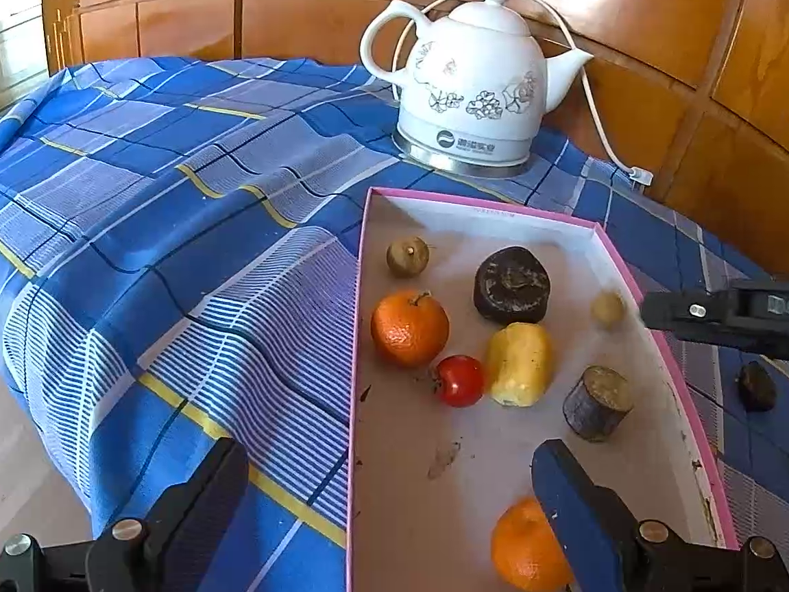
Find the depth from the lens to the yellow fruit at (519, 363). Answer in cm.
Roughly 20.2 cm.
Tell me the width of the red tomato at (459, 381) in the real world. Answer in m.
Roughly 0.025 m.
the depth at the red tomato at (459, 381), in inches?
Roughly 7.6 in.
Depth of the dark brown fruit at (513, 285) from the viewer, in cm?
Roughly 24.1 cm.
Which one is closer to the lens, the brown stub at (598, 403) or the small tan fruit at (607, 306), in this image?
The brown stub.
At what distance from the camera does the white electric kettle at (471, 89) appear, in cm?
Roughly 33.1 cm.
